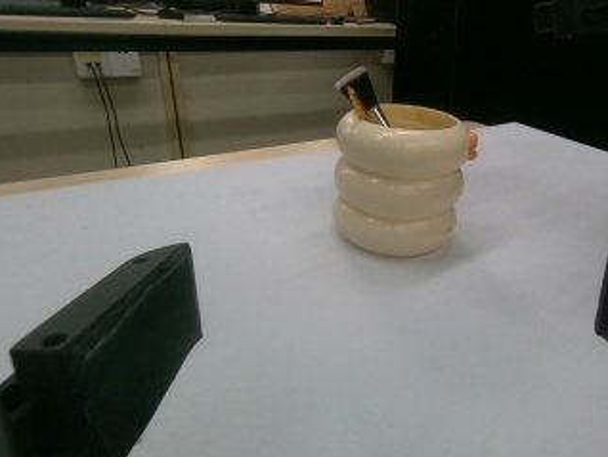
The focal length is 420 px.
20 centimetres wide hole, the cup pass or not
yes
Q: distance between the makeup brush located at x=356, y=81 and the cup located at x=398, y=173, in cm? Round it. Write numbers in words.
seven centimetres
